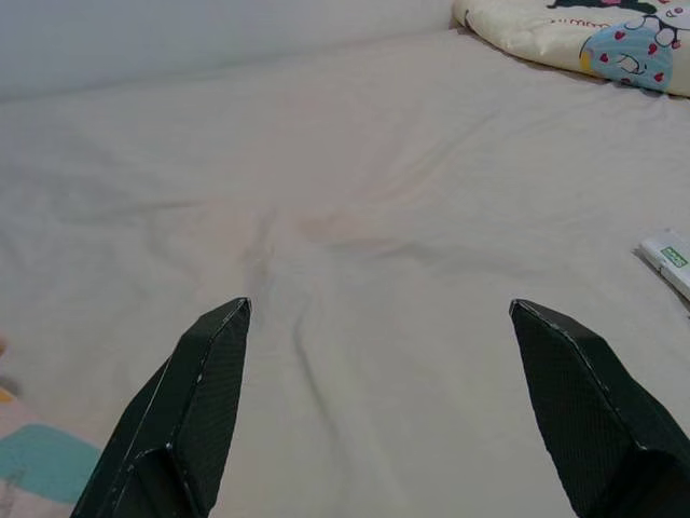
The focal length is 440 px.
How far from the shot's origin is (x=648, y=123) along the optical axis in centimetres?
63.7

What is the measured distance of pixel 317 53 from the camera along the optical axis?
903 millimetres

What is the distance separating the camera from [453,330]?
13.95 inches

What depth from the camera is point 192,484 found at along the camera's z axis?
0.230ft

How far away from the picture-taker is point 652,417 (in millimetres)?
69

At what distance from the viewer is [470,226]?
0.46 metres

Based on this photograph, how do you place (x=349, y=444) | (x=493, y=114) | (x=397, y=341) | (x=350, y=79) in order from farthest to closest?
(x=350, y=79), (x=493, y=114), (x=397, y=341), (x=349, y=444)

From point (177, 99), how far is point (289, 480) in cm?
72.2

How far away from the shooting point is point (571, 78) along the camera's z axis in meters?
0.78

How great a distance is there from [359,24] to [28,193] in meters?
0.71

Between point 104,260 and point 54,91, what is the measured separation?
1.978 feet

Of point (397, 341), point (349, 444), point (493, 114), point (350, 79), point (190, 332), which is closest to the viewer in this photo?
point (190, 332)

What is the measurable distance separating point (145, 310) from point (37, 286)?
0.407 feet

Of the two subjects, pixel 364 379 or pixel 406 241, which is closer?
pixel 364 379

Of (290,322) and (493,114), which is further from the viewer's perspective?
(493,114)

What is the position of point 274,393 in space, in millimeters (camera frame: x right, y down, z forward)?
(-52, 103, 313)

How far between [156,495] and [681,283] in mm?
447

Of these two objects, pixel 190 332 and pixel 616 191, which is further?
pixel 616 191

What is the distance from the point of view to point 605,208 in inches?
18.84

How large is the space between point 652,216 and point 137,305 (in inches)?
20.96

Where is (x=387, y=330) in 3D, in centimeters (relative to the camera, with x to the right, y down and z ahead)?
(3.5, 6.5, 35.6)

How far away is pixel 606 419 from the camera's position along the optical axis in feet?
0.23

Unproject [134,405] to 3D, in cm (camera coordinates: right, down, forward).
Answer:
(-3.5, 2.6, 7.2)
